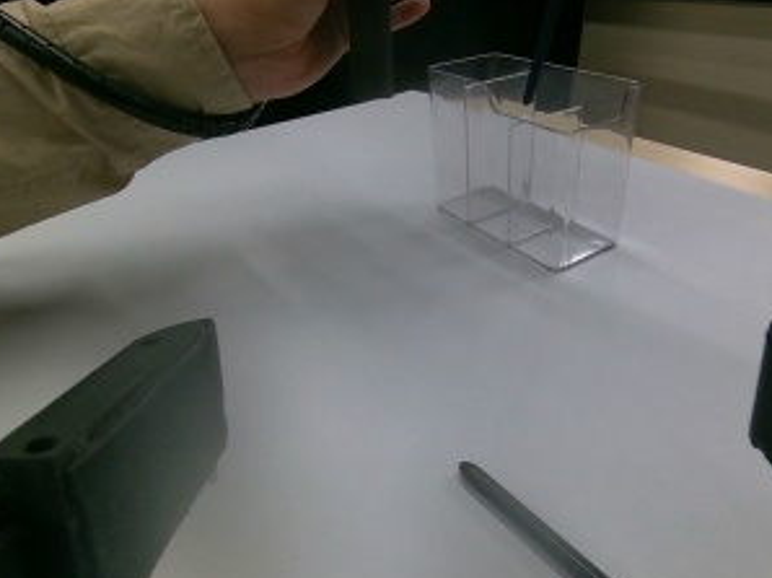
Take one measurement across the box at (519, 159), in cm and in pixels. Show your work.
True size ≈ 13.0 cm
Edge pixels: (433, 147), (626, 174)
Size in the image = √((626 − 433)² + (174 − 147)²) = 195 px
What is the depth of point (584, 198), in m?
0.317
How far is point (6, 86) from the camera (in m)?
0.272
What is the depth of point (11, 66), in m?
0.269
